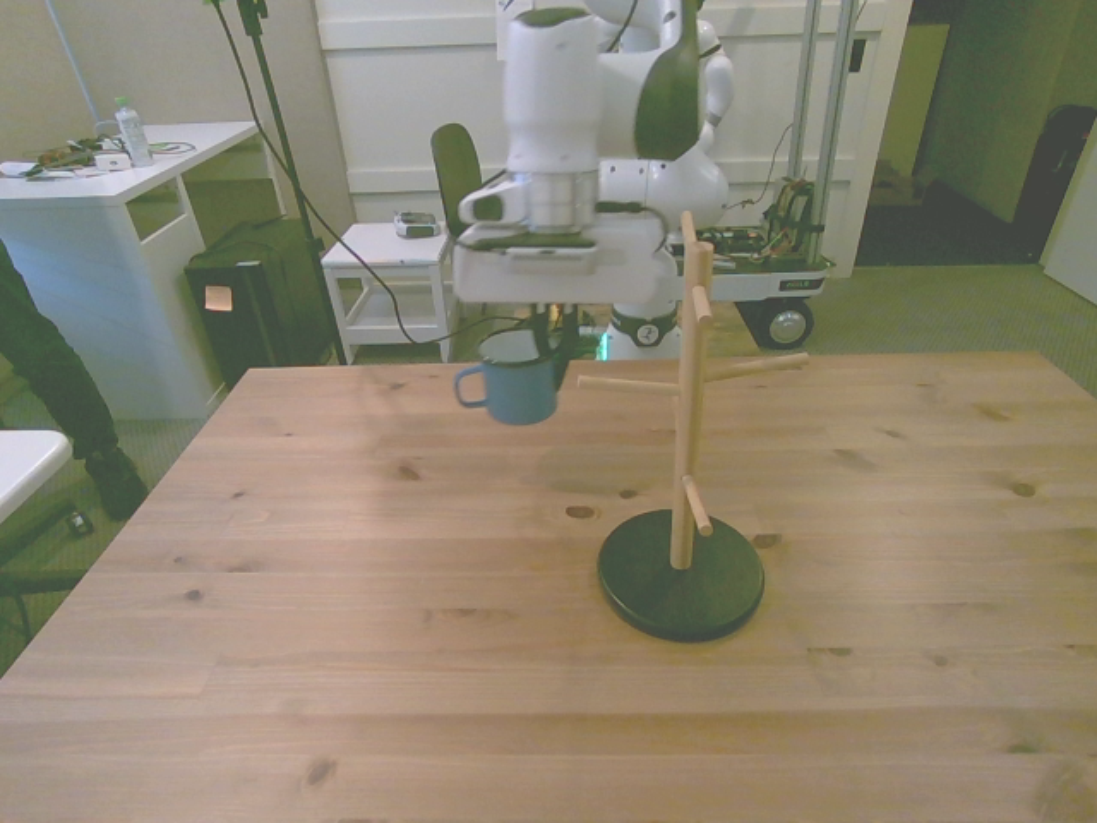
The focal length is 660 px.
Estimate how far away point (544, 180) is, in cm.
58.7
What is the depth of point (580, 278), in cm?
65.0
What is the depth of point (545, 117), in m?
0.564
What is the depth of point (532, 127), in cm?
57.2
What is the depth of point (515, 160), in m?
0.599
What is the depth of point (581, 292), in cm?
65.6
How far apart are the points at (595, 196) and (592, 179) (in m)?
0.017
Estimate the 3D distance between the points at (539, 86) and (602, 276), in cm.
17.9
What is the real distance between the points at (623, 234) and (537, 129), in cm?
12.3
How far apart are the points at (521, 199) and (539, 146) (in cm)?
4.8
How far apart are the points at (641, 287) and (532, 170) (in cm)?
15.3
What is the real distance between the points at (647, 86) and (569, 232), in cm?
14.9
